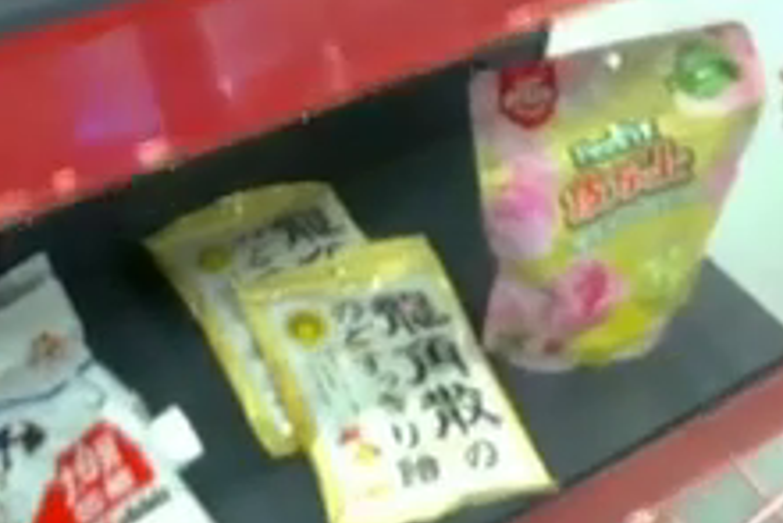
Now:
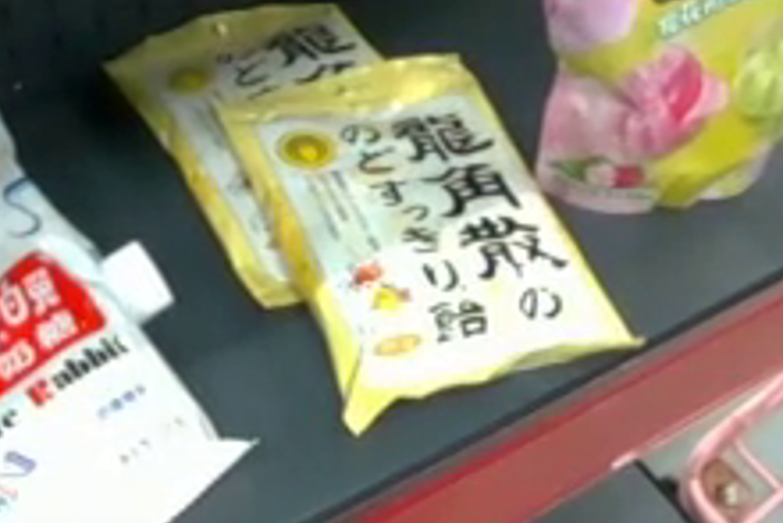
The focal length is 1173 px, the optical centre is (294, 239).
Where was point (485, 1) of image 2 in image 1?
[449, 184]
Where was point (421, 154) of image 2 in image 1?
[394, 329]
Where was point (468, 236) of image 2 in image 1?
[427, 401]
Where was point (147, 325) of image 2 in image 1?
[184, 473]
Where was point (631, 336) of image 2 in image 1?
[551, 480]
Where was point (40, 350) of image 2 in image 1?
[108, 499]
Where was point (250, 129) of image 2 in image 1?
[261, 308]
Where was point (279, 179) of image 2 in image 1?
[283, 353]
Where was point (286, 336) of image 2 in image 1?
[288, 477]
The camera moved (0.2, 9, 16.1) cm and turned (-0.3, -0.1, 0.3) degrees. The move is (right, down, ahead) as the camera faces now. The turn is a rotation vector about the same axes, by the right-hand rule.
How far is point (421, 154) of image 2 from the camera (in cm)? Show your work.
In image 1: (394, 329)
Lens distortion: small
Without the rotation = (394, 329) rotated by (0.3, 0.1, -0.3) degrees = (396, 322)
Parallax in y = 322 - 154 = 168 px
Pixels from centre = 322 - 239 = 83 px
Depth = (focal length · move down - pixels from centre · move ahead) / parallax = (1173 · 9 - 83 · 16.1) / 168 = (10557 - 1336.3) / 168 = 9220.7 / 168 = 54.9 cm
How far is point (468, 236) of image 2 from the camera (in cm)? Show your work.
In image 1: (427, 401)
Lens distortion: small
Without the rotation = (427, 401) rotated by (0.3, 0.1, -0.3) degrees = (430, 394)
Parallax in y = 394 - 236 = 158 px
Pixels from centre = 394 - 239 = 155 px
Depth = (focal length · move down - pixels from centre · move ahead) / parallax = (1173 · 9 - 155 · 16.1) / 158 = (10557 - 2495.5) / 158 = 8061.5 / 158 = 51.0 cm
